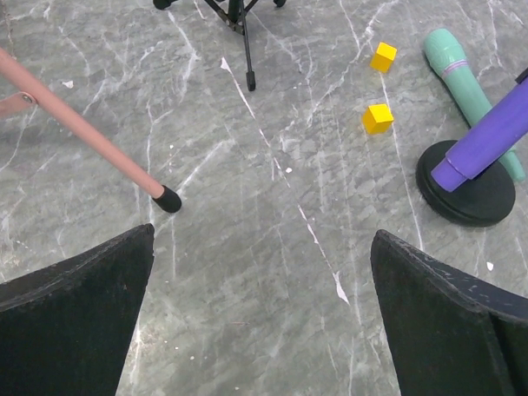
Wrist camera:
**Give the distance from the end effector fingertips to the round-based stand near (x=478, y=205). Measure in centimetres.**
35.4

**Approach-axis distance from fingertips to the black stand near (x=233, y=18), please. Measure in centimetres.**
38.5

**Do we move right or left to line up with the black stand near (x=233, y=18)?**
left

